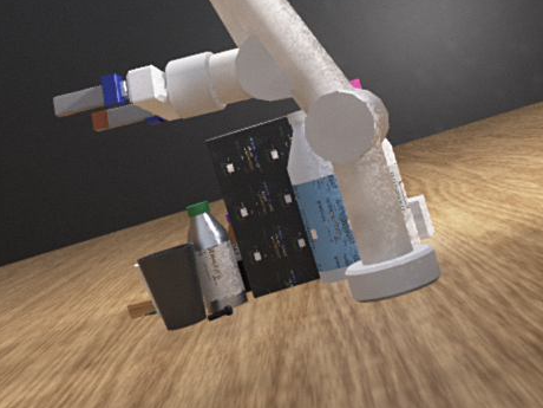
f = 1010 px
Depth estimate for the surface at (x=215, y=97), please. (in centimeters) Just the number. -> 108.1
Give me the range from the camera to the bottle seen at (x=320, y=206). (in centimeters) Just the number. -> 122.9
Relative to the camera, is the cup seen at (x=175, y=285) nearer than the surface at (x=371, y=146)? (yes/no) -> no
